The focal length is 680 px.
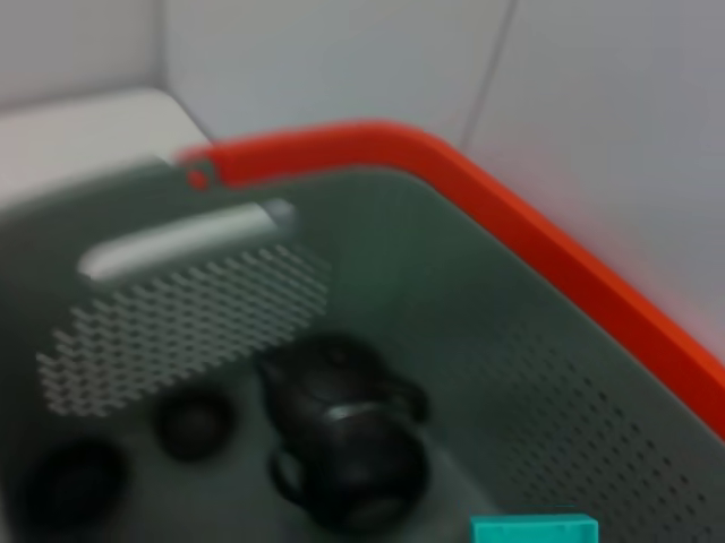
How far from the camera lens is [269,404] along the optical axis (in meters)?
0.41

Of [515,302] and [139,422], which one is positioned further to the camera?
[139,422]

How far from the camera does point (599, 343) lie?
1.031 ft

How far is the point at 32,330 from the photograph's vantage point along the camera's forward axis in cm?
31.9

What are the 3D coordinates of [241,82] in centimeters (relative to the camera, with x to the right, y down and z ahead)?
(-10.6, -16.0, 56.9)

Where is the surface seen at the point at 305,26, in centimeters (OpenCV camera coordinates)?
(-4.4, -16.9, 46.9)

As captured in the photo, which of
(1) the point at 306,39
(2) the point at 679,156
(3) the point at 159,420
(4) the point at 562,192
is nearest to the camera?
(2) the point at 679,156

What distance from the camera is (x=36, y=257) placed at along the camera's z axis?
0.30 m

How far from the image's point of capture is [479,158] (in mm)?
372

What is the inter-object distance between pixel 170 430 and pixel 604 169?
0.28m

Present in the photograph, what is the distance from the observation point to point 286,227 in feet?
1.24

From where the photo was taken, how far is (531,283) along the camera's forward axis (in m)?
0.34

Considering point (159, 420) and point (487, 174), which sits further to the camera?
point (159, 420)

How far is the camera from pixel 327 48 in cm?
45.5

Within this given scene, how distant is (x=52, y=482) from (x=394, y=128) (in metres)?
0.26

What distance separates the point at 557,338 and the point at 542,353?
0.61 inches

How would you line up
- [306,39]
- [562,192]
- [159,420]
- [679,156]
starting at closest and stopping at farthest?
[679,156], [562,192], [159,420], [306,39]

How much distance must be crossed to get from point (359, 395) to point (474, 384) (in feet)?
0.22

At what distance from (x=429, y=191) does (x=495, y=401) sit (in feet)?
0.41

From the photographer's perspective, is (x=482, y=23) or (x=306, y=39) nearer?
(x=482, y=23)

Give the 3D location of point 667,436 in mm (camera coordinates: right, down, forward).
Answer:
(129, 70, 300)

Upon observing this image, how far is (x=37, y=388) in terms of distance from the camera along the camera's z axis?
13.51 inches

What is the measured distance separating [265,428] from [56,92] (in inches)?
16.20
